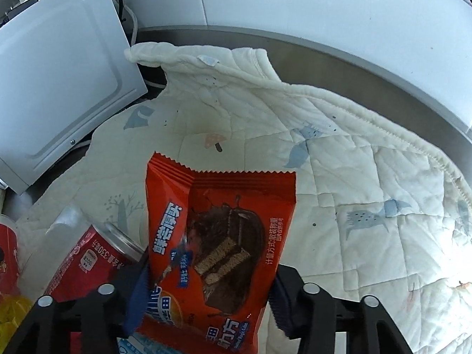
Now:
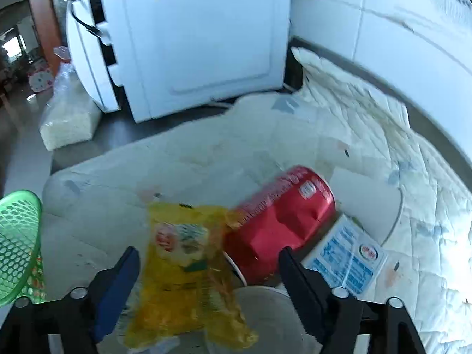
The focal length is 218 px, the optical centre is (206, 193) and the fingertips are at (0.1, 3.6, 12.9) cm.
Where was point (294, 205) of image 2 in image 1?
[75, 283]
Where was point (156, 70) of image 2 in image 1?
[7, 147]
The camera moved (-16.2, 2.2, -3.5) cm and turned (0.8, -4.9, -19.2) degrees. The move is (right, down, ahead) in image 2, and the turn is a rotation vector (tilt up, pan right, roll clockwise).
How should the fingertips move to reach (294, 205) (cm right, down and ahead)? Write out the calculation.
Match in image 1: (75, 283)
Lens distortion: too large to triangulate
Estimated depth ≈ 16.0 cm
Right of the camera ≈ 6.8 cm
Down from the camera ≈ 1.0 cm
Offset = (right, down, depth) - fingertips = (6.8, 1.0, 16.0) - (0.1, 3.6, 12.9) = (6.7, -2.6, 3.1) cm
Between the fingers? no
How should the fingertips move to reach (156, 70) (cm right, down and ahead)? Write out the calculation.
Match in image 1: (7, 147)
Lens distortion: too large to triangulate
Estimated depth ≈ 27.4 cm
Right of the camera ≈ -7.3 cm
Down from the camera ≈ -17.8 cm
Offset = (right, down, depth) - fingertips = (-7.3, -17.8, 27.4) - (0.1, 3.6, 12.9) = (-7.4, -21.4, 14.5) cm
Between the fingers? no
